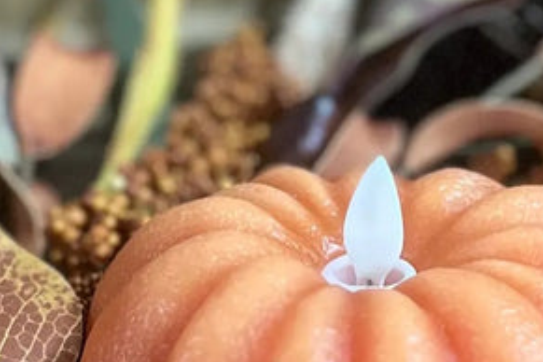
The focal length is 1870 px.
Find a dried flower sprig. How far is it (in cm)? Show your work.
Pixel: (181, 161)
Endpoints: (60, 269), (277, 62)
Size in the image = √((277 − 60)² + (269 − 62)²) = 300 px
Actual size ≈ 6.7 cm
Distance = focal length × actual size / size in the image = 1870 × 6.7 / 300 = 41.8 cm
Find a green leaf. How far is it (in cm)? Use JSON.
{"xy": [150, 64], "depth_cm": 44.0}
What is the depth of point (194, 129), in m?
0.430
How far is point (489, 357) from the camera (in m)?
0.288
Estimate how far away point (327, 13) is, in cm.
49.5
